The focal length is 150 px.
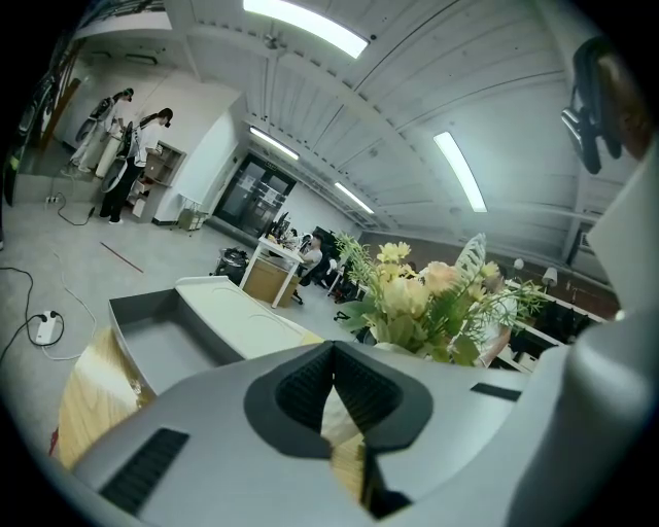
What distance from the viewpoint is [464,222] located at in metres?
2.368

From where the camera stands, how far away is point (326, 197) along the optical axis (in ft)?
14.049

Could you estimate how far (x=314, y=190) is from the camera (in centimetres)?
424.4

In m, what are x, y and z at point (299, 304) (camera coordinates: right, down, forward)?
(-0.515, 0.684, 2.553)

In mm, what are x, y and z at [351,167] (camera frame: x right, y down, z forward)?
(465, -2044, 2960)

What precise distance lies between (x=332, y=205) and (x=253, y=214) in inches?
90.80

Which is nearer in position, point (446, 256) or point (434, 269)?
point (434, 269)

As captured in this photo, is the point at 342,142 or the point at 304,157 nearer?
the point at 342,142

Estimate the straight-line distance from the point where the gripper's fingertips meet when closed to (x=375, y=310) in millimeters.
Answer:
98

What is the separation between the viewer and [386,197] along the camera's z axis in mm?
3344

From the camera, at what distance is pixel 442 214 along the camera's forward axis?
2626 millimetres

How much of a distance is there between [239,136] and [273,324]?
4.522 m

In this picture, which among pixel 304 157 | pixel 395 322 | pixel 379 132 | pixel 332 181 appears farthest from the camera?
pixel 332 181

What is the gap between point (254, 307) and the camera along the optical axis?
0.311 m

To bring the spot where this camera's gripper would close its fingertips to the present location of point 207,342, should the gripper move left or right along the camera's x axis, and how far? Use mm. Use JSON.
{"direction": "left", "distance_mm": 211}

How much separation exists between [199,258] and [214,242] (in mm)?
1235

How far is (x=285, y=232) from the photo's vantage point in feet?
9.242

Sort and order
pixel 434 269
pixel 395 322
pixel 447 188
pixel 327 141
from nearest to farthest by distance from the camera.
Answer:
pixel 434 269
pixel 395 322
pixel 447 188
pixel 327 141

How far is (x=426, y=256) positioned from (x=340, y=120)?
3123mm

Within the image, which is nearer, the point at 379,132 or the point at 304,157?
the point at 379,132

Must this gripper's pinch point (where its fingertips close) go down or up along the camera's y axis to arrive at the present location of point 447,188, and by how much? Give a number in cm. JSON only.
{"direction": "up", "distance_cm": 124.6}

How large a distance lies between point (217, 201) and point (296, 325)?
4.930m

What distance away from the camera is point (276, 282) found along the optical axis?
195.2cm

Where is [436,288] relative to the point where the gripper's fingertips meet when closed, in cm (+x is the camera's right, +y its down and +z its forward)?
(8.7, -3.1, 1.2)

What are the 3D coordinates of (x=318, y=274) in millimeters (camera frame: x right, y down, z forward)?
(-185, 178, 2609)

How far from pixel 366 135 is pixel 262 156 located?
11.207 feet

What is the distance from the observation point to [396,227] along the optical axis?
4.242 meters
